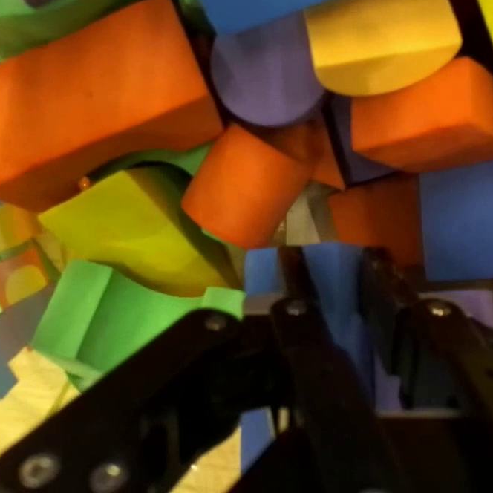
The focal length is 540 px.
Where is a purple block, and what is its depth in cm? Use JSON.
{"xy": [269, 89], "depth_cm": 16.9}
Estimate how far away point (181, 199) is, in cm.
20.3
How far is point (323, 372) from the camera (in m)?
0.10
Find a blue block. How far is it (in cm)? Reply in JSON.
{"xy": [471, 193], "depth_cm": 17.4}
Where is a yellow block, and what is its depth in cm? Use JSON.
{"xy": [384, 37], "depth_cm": 14.3}
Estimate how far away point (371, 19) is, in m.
0.14
